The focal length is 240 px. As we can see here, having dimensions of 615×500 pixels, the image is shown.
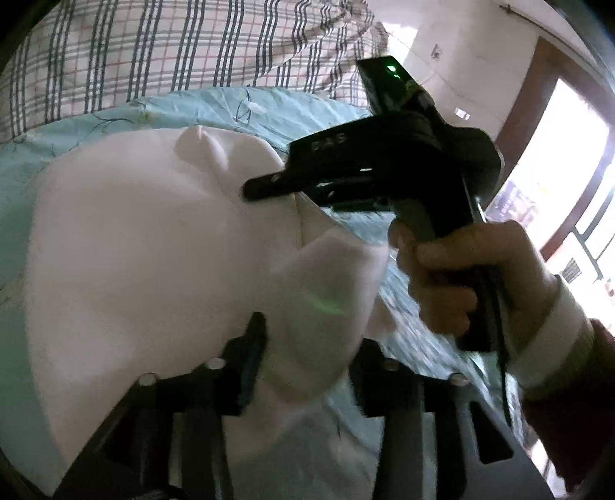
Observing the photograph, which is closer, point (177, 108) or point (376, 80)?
point (376, 80)

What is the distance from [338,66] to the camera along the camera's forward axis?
1.510ft

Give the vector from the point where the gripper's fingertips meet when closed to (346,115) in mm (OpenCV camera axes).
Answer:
(105, -379, 359)

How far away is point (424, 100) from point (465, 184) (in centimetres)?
5.3

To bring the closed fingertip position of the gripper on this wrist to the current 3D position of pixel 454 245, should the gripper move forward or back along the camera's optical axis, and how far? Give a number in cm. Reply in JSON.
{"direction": "back", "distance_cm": 3.7}

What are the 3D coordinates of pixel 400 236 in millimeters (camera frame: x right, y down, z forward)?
(53, -12, 121)

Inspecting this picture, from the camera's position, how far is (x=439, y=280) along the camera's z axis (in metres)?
0.112

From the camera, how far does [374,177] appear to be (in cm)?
10.0

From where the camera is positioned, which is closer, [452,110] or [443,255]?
[443,255]

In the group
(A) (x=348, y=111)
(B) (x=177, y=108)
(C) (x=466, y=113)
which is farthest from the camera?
(C) (x=466, y=113)

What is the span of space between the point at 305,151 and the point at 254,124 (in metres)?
0.284

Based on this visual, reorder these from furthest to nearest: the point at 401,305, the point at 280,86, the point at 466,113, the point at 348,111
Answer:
the point at 466,113
the point at 348,111
the point at 280,86
the point at 401,305

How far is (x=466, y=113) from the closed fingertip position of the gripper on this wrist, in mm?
2073

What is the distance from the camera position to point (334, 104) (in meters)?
0.482

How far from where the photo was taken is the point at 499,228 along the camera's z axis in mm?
85

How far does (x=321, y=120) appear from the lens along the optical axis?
41.7 centimetres

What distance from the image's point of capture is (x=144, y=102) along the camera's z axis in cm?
24.4

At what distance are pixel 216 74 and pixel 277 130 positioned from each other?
17.3 centimetres

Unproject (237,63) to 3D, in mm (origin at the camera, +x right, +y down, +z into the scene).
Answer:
(-123, -365, 319)

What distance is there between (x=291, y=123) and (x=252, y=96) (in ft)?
0.301

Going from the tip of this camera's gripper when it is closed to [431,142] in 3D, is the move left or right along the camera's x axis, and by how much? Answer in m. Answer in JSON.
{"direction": "right", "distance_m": 0.054}

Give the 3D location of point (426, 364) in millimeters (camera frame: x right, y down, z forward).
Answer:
(109, 94, 175)

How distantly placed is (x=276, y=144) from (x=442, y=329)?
1.046ft

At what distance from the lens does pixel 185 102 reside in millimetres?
280

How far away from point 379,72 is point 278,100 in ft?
1.130

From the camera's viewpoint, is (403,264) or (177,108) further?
(177,108)

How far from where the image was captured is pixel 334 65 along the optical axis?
45.1 cm
